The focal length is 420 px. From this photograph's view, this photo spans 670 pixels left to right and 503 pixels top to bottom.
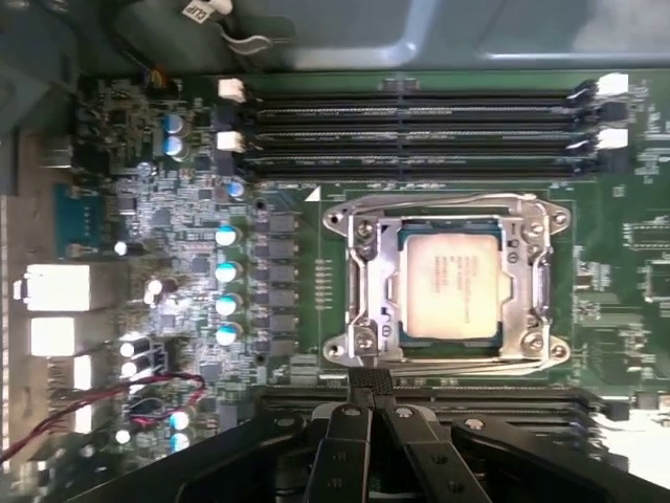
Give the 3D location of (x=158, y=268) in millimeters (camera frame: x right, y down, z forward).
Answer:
(-77, 5, 178)

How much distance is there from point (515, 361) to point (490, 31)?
0.127 m

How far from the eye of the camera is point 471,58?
164 millimetres

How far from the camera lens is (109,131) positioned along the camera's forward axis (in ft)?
0.584

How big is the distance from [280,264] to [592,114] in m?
0.136

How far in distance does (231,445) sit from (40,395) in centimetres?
11.2

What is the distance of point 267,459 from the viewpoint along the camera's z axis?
9.8cm

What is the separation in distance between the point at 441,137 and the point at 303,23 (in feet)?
0.229

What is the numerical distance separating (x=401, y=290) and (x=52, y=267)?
132mm

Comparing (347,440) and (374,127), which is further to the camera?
(374,127)

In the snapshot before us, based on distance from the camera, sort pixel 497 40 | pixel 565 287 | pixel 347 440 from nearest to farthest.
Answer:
pixel 347 440
pixel 497 40
pixel 565 287

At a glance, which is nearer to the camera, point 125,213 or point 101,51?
point 101,51

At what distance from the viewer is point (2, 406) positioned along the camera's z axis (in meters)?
0.145

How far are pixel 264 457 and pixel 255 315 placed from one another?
84 mm

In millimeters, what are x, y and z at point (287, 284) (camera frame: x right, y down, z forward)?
(-20, 12, 173)

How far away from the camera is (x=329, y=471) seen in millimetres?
84

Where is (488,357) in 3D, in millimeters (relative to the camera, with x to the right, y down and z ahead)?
(62, 42, 169)

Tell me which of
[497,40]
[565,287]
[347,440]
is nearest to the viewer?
[347,440]

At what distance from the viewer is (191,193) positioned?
0.581 feet

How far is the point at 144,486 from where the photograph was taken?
0.259ft

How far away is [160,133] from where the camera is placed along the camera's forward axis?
177mm

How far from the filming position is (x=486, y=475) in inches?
4.00

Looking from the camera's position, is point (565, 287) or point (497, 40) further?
point (565, 287)
